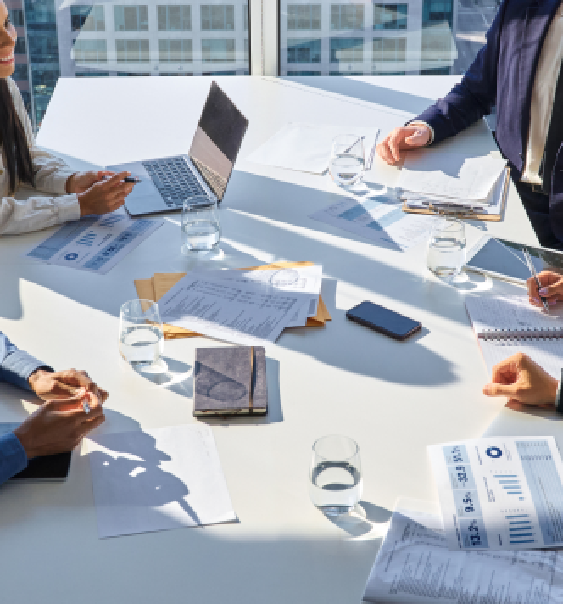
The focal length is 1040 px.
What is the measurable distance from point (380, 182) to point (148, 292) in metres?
0.85

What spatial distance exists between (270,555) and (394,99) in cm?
218

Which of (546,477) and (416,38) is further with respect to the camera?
(416,38)

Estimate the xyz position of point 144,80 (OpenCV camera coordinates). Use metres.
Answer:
(-0.46, -0.74, 3.49)

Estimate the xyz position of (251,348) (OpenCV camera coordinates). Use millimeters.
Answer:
(-55, 87, 1965)

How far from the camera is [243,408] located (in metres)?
1.80

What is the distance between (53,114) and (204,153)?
69cm

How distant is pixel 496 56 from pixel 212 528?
6.58ft

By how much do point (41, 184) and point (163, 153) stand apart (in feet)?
1.21

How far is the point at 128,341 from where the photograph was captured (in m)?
1.95

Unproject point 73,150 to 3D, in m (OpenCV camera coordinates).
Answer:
(-0.59, -0.43, 2.97)

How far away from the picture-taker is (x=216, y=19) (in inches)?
149

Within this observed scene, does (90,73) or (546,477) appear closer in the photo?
(546,477)

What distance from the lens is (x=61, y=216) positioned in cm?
251

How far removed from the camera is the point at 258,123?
10.5ft

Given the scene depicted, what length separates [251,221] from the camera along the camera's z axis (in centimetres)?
254

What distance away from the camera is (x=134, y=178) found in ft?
8.89

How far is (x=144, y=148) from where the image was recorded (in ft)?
9.77

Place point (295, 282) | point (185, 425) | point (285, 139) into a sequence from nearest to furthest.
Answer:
1. point (185, 425)
2. point (295, 282)
3. point (285, 139)

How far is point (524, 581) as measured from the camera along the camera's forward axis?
4.72 ft

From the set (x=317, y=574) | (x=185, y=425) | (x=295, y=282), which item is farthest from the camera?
(x=295, y=282)

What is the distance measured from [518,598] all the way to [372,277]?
986mm

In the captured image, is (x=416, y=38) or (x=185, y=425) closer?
(x=185, y=425)
